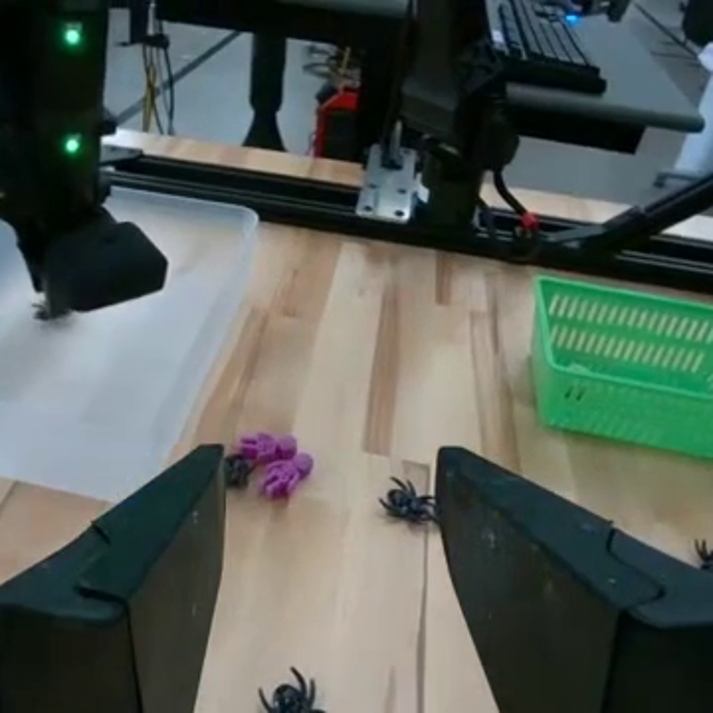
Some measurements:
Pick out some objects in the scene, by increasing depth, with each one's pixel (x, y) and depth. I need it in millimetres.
purple plastic toy: [282, 478]; 360 mm
black plastic spider: [405, 504]; 361 mm
purple plastic toy: [260, 448]; 376 mm
black keyboard: [535, 38]; 902 mm

